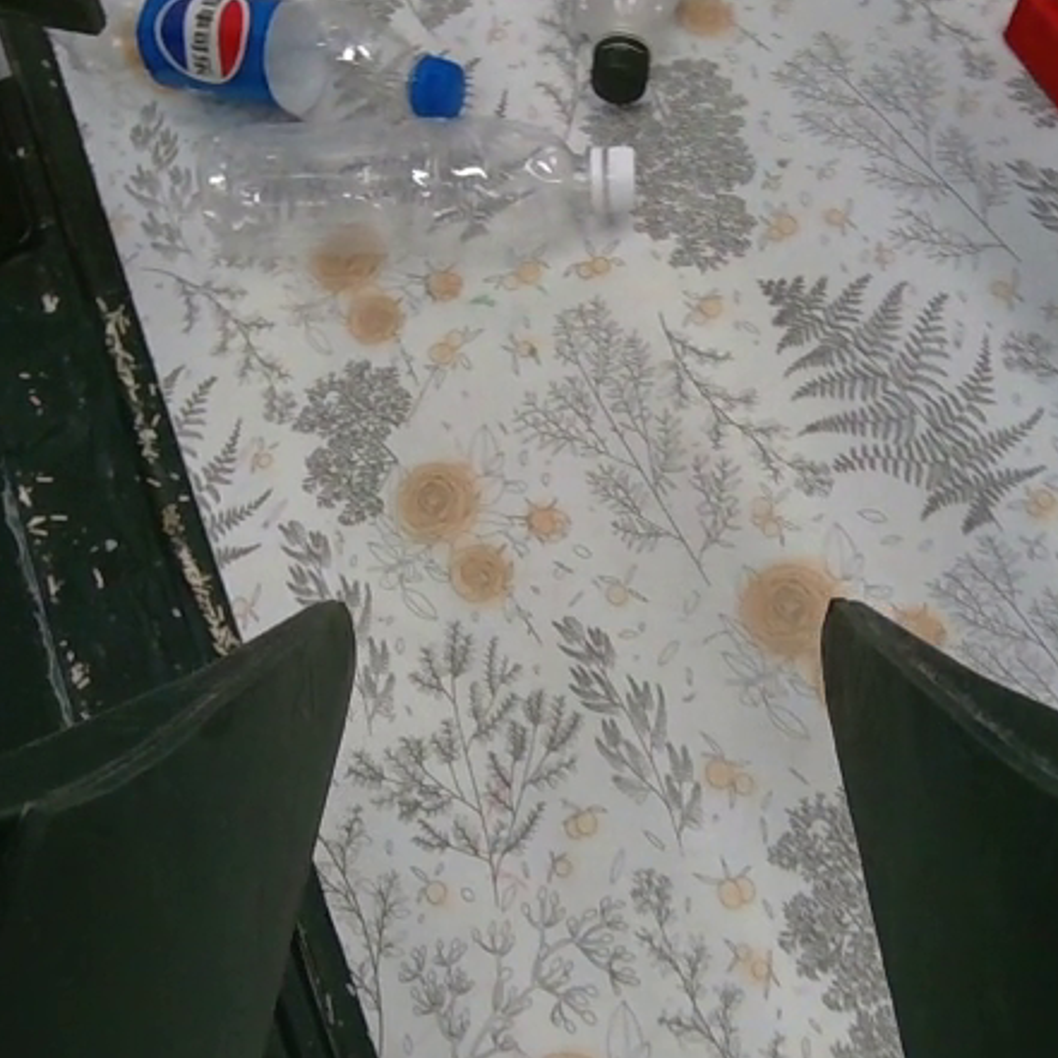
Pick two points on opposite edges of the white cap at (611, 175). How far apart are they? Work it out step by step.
Physical size ≈ 3.3 cm
Opposite edges: (611, 147), (611, 219)
Apparent size = 219 - 147 = 72 px
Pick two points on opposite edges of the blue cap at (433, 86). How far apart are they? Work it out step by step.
Physical size ≈ 2.9 cm
Opposite edges: (408, 84), (466, 89)
Apparent size = √((466 - 408)² + (89 - 84)²) = 58 px
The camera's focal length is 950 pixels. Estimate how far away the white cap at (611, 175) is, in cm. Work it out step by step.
Distance = focal length × physical size / apparent size = 950 × 3.3 / 72 = 43.5 cm
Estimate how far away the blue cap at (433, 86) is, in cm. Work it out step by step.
Distance = focal length × physical size / apparent size = 950 × 2.9 / 58 = 47.5 cm
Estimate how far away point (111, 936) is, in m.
0.076
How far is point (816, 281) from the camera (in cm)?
46.3
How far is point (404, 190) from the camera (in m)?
0.502
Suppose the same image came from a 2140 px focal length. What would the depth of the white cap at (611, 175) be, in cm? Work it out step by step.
Distance = focal length × physical size / apparent size = 2140 × 3.3 / 72 = 98.1 cm
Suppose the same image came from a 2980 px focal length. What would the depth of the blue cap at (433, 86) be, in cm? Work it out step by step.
Distance = focal length × physical size / apparent size = 2980 × 2.9 / 58 = 149.0 cm
